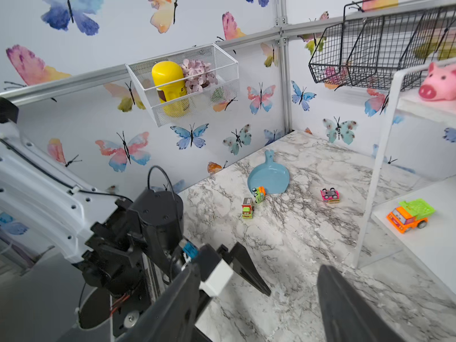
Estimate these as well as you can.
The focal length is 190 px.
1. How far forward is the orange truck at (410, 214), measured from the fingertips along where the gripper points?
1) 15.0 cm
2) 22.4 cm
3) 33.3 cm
1)
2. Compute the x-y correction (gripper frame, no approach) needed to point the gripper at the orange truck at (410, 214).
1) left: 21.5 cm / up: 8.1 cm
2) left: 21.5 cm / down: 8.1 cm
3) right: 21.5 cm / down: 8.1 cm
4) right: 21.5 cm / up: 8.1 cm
3)
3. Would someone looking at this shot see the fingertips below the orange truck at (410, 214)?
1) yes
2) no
1)
